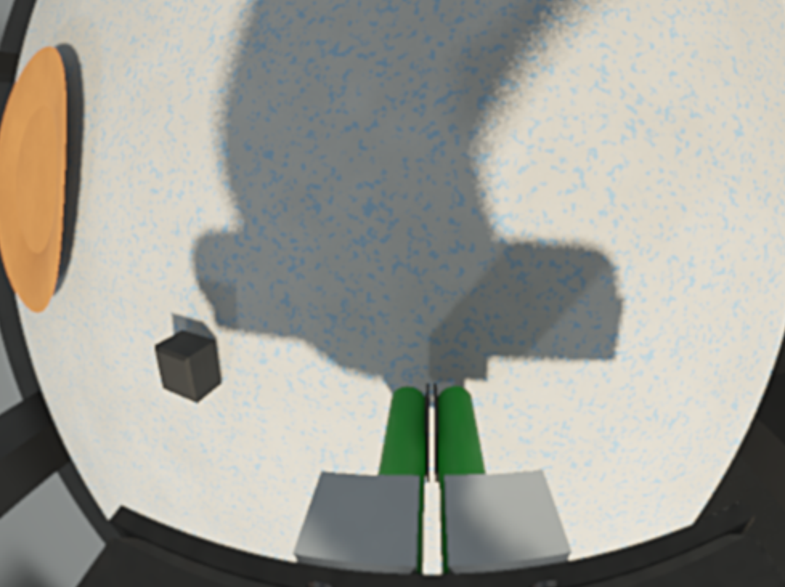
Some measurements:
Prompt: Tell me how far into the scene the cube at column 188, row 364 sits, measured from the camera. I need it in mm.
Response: 103 millimeters

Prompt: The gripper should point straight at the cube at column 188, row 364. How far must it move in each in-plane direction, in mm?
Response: left 87 millimeters, up 10 millimeters

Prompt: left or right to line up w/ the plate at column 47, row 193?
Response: left

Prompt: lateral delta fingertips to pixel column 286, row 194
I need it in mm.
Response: left 47 millimeters

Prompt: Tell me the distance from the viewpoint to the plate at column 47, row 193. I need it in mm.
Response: 115 millimeters

